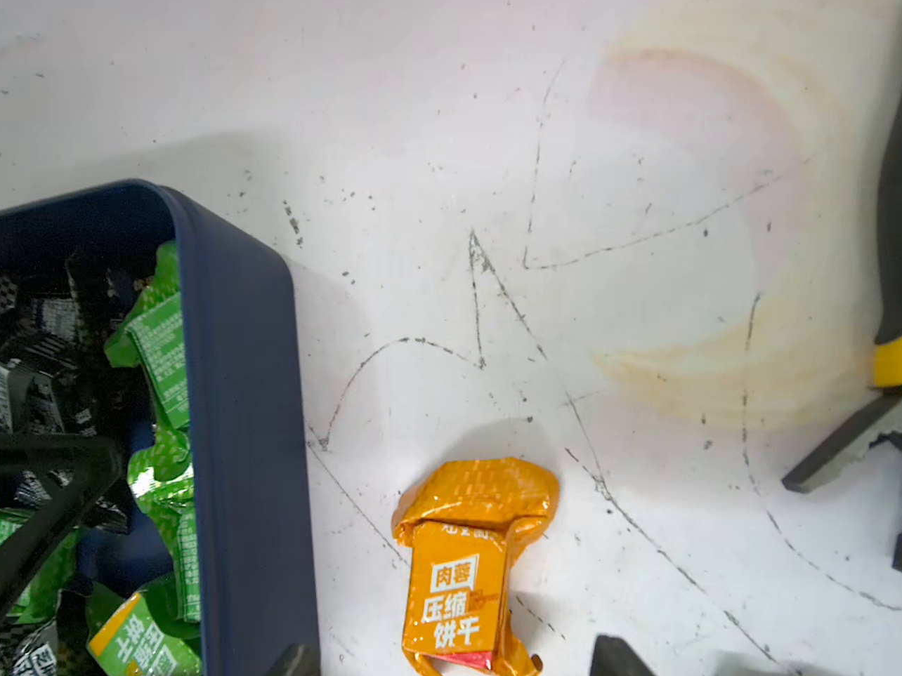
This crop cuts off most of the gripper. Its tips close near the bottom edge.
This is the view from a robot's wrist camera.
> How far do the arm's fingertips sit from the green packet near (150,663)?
15.3 cm.
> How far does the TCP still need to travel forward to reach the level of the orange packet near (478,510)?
7.0 cm.
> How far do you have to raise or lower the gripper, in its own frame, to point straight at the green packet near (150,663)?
7.9 cm down.
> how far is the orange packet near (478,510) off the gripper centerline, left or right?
0.9 cm right.
